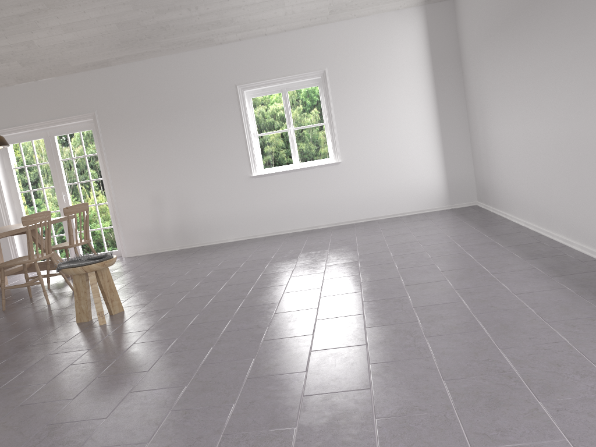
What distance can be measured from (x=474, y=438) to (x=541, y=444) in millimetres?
207

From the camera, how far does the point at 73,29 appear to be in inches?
254

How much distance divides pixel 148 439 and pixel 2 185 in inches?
263

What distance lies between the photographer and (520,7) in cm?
431

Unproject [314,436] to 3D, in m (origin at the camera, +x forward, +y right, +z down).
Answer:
(1.92, 0.06, 0.79)

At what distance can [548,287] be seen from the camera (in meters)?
3.13

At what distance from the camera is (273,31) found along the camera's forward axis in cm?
673

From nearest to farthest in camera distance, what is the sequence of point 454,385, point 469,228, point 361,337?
point 454,385
point 361,337
point 469,228

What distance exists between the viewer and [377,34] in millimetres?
6659

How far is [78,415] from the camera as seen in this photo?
2.45m

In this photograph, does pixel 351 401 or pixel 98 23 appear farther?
pixel 98 23

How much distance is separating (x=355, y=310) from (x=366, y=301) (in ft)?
0.60

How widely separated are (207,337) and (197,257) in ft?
10.5

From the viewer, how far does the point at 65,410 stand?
8.30ft

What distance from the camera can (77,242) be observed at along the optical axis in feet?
19.4

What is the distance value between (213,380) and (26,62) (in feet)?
19.9

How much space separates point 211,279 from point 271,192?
7.74 feet

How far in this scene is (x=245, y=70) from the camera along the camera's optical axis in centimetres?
688

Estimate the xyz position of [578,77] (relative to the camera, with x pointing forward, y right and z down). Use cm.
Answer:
(346, 188, -98)

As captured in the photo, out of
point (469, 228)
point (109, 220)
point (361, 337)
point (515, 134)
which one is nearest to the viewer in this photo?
point (361, 337)

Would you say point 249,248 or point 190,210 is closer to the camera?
point 249,248

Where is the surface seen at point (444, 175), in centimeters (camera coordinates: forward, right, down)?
(684, 195, -64)

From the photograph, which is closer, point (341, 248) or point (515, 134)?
point (515, 134)
